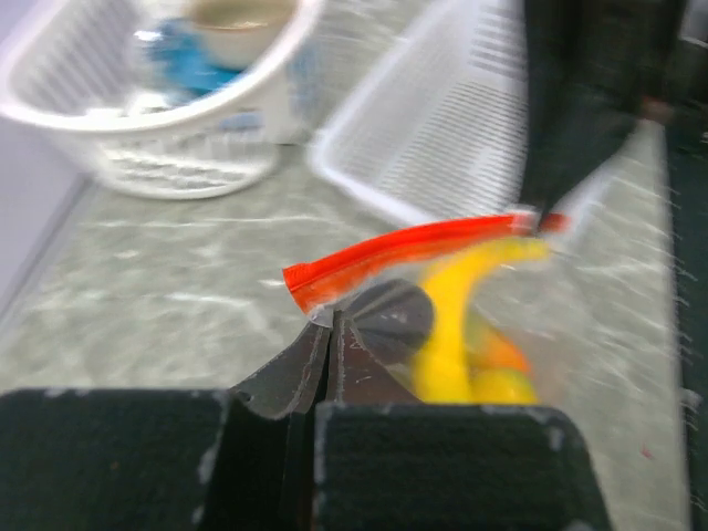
Operator: Which one is more distant from the lens: the surface at (700, 375) or the surface at (249, 45)?
Robot: The surface at (249, 45).
Operator: How much farther into the scene does the surface at (221, 167) lie than the surface at (284, 51)? No need to be exact.
Robot: 10 centimeters.
Operator: By what amount is the surface at (477, 30) deeper than the surface at (623, 467)? No need to be exact.
Robot: 18 centimeters.
Operator: What distance is the surface at (323, 214) from the camera at? No need to be exact.
Robot: 53 centimeters.
Operator: How much is the distance from the surface at (700, 375) to the surface at (477, 30)? No need to be exact.
Robot: 47 centimeters.
